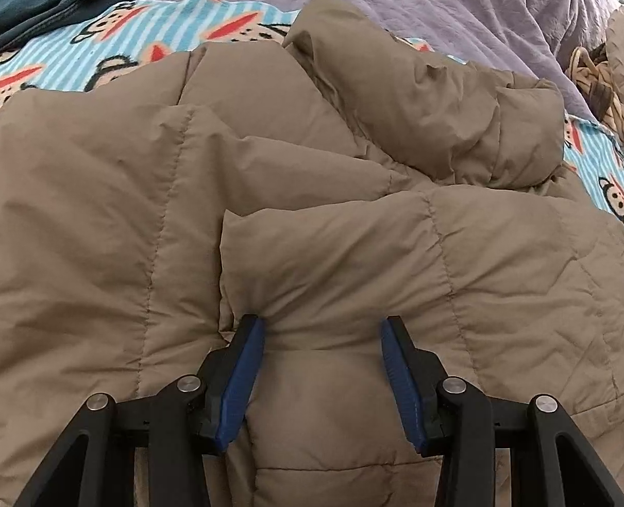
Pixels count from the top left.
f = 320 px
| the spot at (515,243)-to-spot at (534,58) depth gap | 25.0 cm. |
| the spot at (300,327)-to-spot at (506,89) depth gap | 7.6 cm. |
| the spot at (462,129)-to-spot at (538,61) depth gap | 21.1 cm. |
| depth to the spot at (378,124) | 15.8 cm. |
